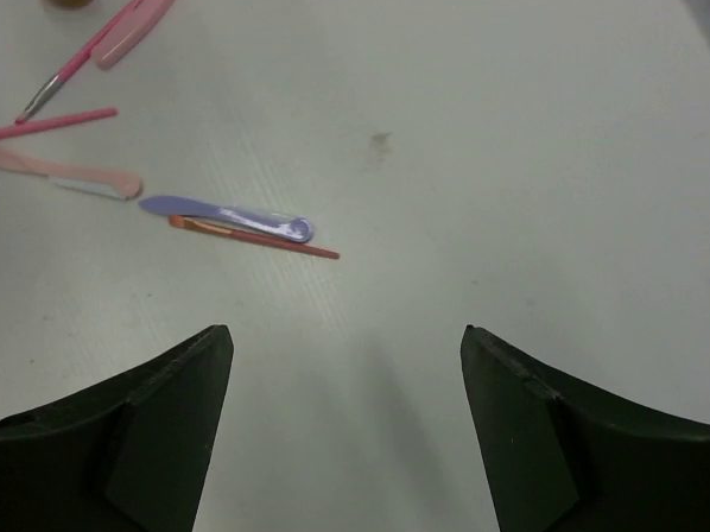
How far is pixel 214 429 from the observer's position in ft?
0.436

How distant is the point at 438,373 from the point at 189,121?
220mm

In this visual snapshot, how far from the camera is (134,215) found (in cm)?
27.9

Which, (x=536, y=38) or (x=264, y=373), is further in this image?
(x=536, y=38)

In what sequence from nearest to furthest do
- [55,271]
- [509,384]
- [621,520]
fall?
[621,520]
[509,384]
[55,271]

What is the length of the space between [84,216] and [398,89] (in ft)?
0.697

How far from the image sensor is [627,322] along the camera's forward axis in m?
0.306

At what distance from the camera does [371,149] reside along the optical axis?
0.302m

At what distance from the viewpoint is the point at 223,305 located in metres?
0.277

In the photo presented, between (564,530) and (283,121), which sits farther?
(283,121)

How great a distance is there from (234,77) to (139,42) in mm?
65

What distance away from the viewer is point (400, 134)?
30.6cm

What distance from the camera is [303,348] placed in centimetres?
27.9

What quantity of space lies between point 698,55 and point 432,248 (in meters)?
0.248

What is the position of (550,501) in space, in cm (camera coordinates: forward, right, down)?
(8.4, 3.5, 4.2)

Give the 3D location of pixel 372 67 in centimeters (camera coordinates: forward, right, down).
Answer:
(31.0, 1.1, -13.2)

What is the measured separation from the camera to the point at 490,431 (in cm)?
11.9
